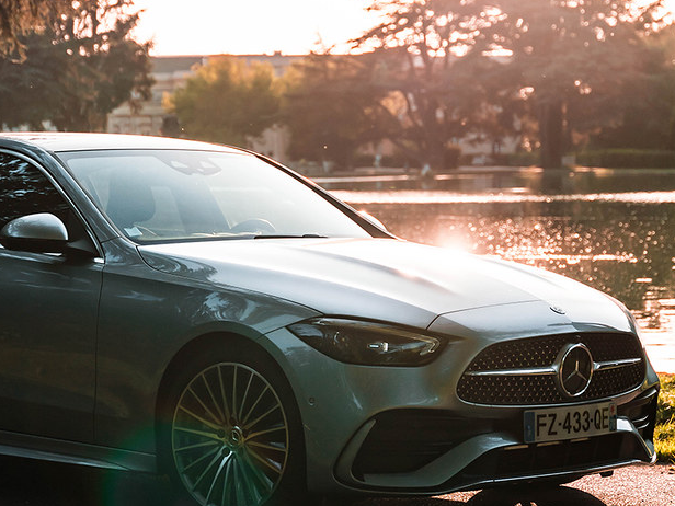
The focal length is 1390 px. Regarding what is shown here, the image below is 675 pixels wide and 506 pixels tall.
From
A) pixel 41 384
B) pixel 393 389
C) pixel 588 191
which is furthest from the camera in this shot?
pixel 588 191

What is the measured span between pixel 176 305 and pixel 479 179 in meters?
66.4

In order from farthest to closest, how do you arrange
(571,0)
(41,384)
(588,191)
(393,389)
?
(571,0)
(588,191)
(41,384)
(393,389)

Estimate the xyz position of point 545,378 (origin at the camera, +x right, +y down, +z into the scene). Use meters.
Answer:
(0.77, 0.47, 5.14)

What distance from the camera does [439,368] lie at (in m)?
4.95

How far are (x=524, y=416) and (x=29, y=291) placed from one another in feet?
7.17

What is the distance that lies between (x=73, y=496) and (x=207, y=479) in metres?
1.12

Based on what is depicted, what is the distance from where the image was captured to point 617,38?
78.0m

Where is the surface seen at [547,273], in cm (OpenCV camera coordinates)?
(95, 9, 626)

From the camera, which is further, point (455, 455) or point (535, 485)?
point (535, 485)

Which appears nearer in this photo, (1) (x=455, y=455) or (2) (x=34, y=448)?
(1) (x=455, y=455)

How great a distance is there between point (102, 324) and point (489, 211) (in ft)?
96.3

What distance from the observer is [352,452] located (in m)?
4.96

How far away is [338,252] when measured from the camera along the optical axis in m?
5.79

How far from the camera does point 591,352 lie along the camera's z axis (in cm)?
534

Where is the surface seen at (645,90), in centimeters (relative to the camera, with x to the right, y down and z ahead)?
(1757, -927, 7911)

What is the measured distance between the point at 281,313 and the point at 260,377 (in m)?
0.25

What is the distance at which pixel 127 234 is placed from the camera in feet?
19.2

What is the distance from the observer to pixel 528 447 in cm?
506

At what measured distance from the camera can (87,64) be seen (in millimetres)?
77830

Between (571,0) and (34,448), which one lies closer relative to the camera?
(34,448)

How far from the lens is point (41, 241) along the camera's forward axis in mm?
5826

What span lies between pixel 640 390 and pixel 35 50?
6169 centimetres
